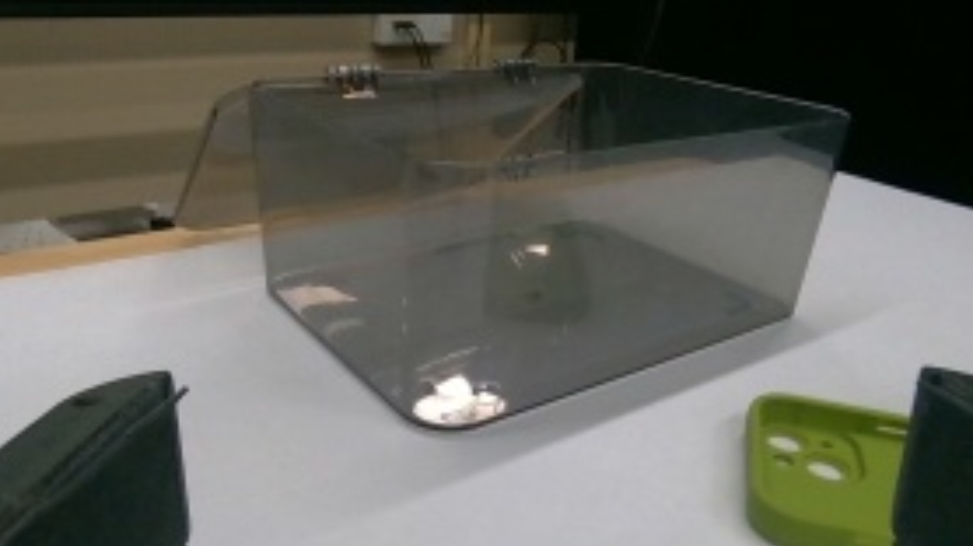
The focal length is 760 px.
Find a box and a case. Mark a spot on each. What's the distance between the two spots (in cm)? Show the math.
Box: at (537, 232), depth ≈ 25.5 cm
Case: at (834, 477), depth ≈ 26.1 cm
Offset in the image plane ≈ 13.3 cm
Depth offset = 26.1 - 25.5 = 0.6 cm
Straight-line distance = √(offset in the image plane² + depth offset²) = √(13.3² + 0.6²) = 13.3 cm
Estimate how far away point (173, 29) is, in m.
1.322
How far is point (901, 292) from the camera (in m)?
0.418
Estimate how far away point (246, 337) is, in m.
0.334
